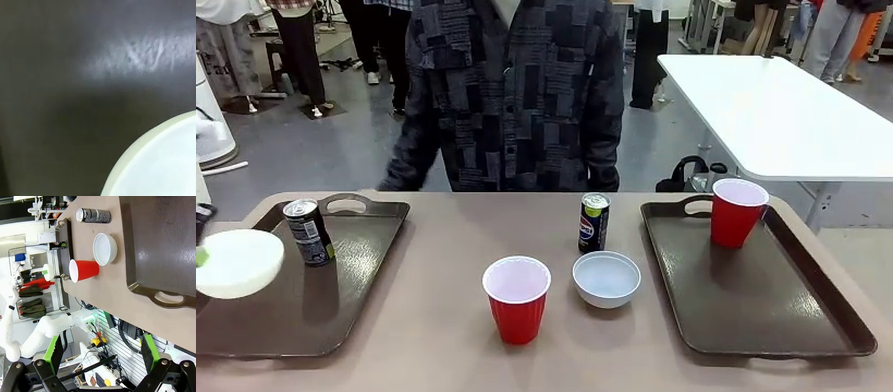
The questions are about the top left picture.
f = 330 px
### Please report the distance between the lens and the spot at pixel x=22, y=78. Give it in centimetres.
approx. 28.2cm

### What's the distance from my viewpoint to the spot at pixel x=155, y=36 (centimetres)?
approx. 29.1cm

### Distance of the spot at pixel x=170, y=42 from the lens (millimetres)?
approx. 294mm

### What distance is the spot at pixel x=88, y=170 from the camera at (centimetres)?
approx. 30.4cm

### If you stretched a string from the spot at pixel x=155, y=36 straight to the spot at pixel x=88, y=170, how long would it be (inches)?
approx. 5.5in

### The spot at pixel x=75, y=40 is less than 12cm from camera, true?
no

